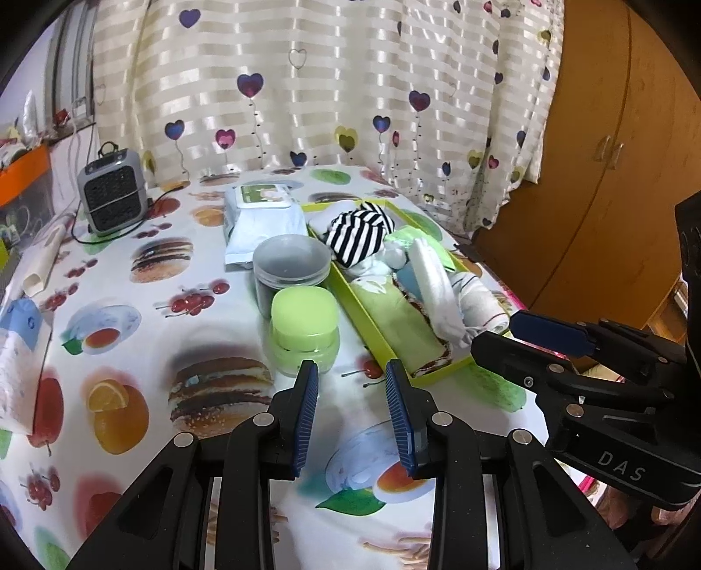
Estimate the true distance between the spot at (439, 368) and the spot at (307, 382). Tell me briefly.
Just about 13.1 cm.
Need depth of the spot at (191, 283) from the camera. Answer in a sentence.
It's roughly 26.9 cm from the lens.
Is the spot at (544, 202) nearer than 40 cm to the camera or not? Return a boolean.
false
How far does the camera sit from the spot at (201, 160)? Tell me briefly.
Roughly 48.7 cm from the viewpoint.
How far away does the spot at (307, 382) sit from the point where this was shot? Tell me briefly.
Close to 10.1 cm.
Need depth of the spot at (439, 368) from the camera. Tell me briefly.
Roughly 19.7 cm from the viewpoint.
